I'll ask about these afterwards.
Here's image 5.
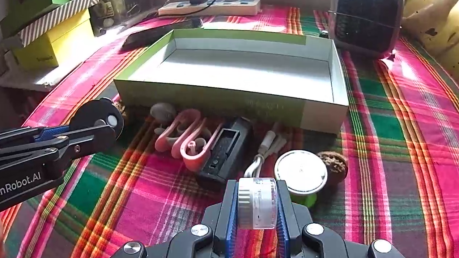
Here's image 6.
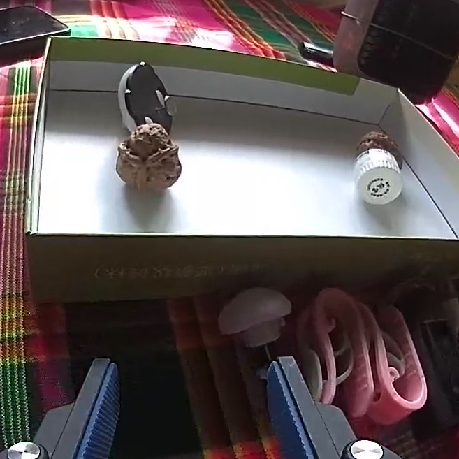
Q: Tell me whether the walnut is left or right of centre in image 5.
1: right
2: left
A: 1
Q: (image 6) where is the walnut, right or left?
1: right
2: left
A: 2
